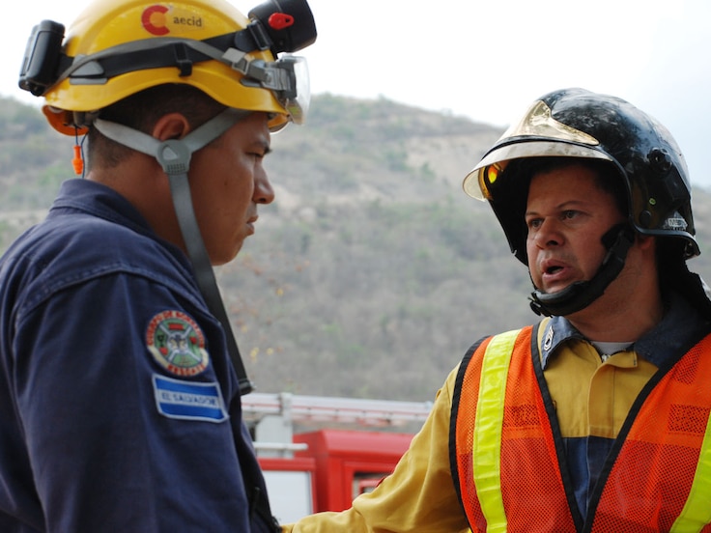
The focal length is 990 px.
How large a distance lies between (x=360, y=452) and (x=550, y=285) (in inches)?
140

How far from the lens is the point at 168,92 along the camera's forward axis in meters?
2.09

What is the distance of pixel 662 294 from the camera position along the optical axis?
341 centimetres

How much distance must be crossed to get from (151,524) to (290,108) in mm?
1141

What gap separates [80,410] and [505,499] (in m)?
1.82

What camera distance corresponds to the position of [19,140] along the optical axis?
4094cm

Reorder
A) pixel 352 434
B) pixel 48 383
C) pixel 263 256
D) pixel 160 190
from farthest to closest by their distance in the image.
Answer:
pixel 263 256, pixel 352 434, pixel 160 190, pixel 48 383

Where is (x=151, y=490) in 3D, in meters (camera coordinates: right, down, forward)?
(-0.32, 0.35, 1.56)

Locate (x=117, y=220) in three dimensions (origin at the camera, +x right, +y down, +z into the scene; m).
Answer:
(-0.46, -0.09, 1.93)

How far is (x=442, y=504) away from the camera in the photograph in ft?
10.8

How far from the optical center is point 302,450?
21.9 ft

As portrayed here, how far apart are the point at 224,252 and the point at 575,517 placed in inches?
56.2

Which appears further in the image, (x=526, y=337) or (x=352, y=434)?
(x=352, y=434)

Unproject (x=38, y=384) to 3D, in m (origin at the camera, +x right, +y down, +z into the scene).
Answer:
(-0.51, 0.19, 1.59)

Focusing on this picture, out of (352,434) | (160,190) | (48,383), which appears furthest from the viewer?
(352,434)

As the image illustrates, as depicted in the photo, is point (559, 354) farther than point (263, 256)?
No

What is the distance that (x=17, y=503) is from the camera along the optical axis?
168cm

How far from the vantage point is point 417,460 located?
11.1 ft

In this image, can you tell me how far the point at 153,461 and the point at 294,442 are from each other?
5.39 metres

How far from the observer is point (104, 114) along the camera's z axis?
2100 mm

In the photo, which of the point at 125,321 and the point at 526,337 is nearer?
the point at 125,321

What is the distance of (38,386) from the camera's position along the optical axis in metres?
1.59

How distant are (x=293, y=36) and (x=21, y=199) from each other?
34919mm
